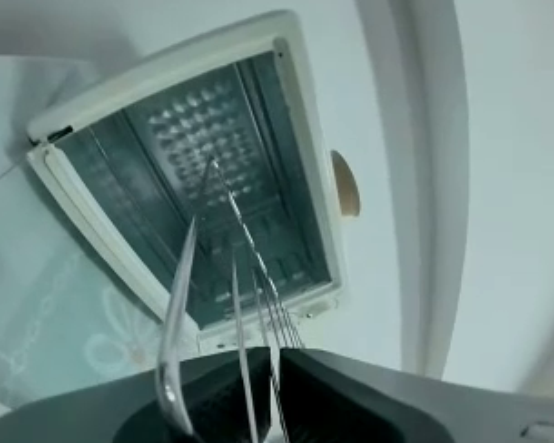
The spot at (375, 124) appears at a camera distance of 681 mm.
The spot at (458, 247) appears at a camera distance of 776 mm.
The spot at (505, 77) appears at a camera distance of 570 mm.
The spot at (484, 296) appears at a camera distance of 973 mm.
